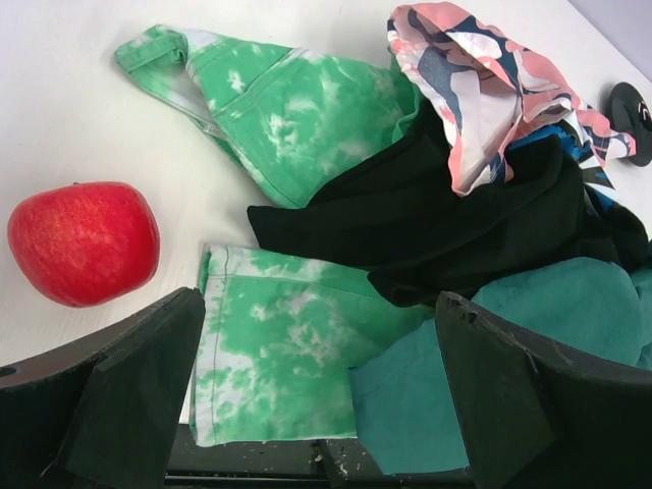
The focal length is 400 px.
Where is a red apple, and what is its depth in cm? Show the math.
Location: (83, 242)
Endpoints: (68, 187), (103, 303)
Span in the image = √((103 - 68)² + (303 - 187)²) = 121 px
True span ≈ 6.5 cm
Distance = focal length · true span / span in the image = 400 · 6.5 / 121 = 21.5 cm
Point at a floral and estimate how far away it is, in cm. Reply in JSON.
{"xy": [479, 92], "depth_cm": 30.6}
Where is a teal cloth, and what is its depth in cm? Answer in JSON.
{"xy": [571, 306], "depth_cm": 27.6}
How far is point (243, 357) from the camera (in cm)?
29.8
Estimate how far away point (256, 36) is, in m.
0.35
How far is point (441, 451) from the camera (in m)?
0.28
